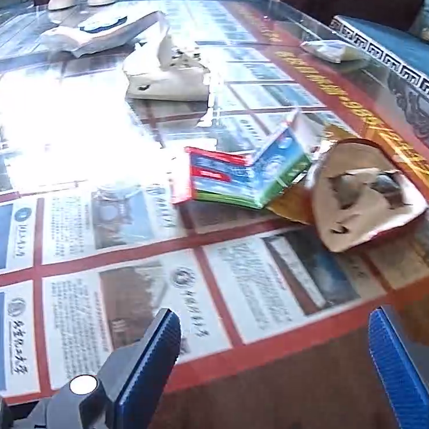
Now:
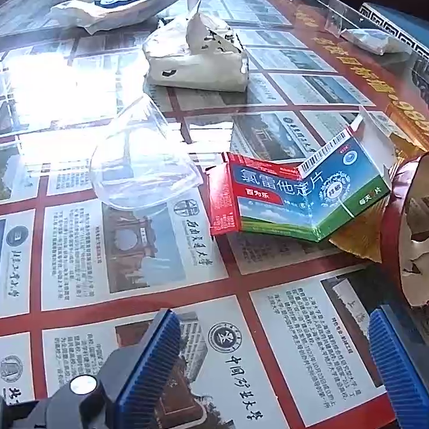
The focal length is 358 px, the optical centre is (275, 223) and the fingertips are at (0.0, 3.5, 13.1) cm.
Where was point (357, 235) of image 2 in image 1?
[290, 203]
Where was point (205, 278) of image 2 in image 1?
[169, 237]
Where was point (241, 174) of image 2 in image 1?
[198, 161]
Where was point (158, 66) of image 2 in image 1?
[135, 82]
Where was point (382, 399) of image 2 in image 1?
[310, 325]
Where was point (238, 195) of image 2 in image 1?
[194, 175]
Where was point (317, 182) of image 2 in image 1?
[261, 165]
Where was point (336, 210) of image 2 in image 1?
[273, 184]
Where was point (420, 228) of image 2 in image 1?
[353, 200]
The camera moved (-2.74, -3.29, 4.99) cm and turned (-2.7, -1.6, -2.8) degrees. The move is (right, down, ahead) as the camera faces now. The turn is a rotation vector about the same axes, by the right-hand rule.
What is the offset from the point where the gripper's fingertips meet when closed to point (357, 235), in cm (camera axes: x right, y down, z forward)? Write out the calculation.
In image 1: (290, 203)
Lens distortion: small
Corrected for the turn = (290, 203) rotated by (2.7, 1.6, 2.8) degrees = (301, 187)
Disparity in x = 301 - 357 = -56 px
Pixels from centre = 301 - 275 = 26 px
Depth = (focal length × move right - pixels from centre × move ahead) / disparity = (358 × (-2.74) - 26 × 4.99) / (-56) = (-980.92 - 129.74) / (-56) = -1110.66 / (-56) = 19.8 cm
Right of the camera = (x - centre x) × depth / focal length = (357 - 275) × 19.8 / 358 = 4.5 cm
Down from the camera = (y - centre y) × depth / focal length = (235 - 223) × 19.8 / 358 = 0.7 cm
From the fingertips = (right, down, depth) - fingertips = (4.5, 0.7, 19.8) - (0.0, 3.5, 13.1) = (4.5, -2.8, 6.7) cm
Between the fingers? no
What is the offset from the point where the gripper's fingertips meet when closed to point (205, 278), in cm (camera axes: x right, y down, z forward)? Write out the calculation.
In image 1: (169, 237)
Lens distortion: small
Corrected for the turn = (169, 237) rotated by (2.7, 1.6, 2.8) degrees = (180, 215)
Disparity in y = 215 - 278 = -63 px
Pixels from centre = 215 - 223 = -8 px
Depth = (focal length × move down - pixels from centre × move ahead) / disparity = (358 × (-3.29) - (-8) × 4.99) / (-63) = (-1177.82 - (-39.92)) / (-63) = -1137.9 / (-63) = 18.1 cm
Right of the camera = (x - centre x) × depth / focal length = (205 - 275) × 18.1 / 358 = -3.5 cm
Down from the camera = (y - centre y) × depth / focal length = (278 - 223) × 18.1 / 358 = 2.8 cm
From the fingertips = (right, down, depth) - fingertips = (-3.5, 2.8, 18.1) - (0.0, 3.5, 13.1) = (-3.5, -0.7, 5.0) cm
Between the fingers? no
